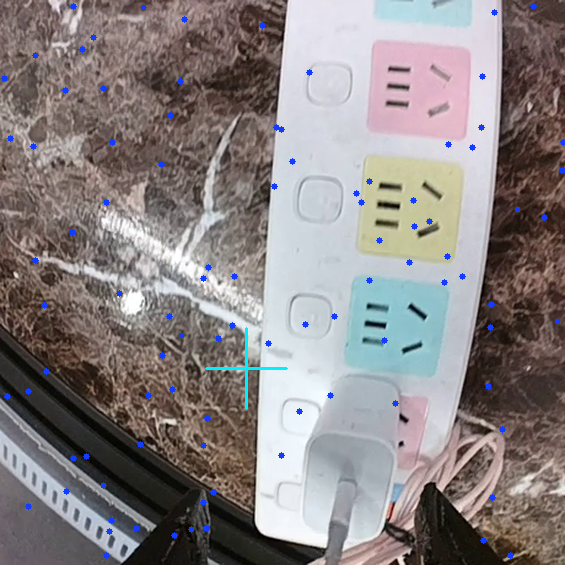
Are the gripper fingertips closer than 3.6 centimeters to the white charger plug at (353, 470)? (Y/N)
Y
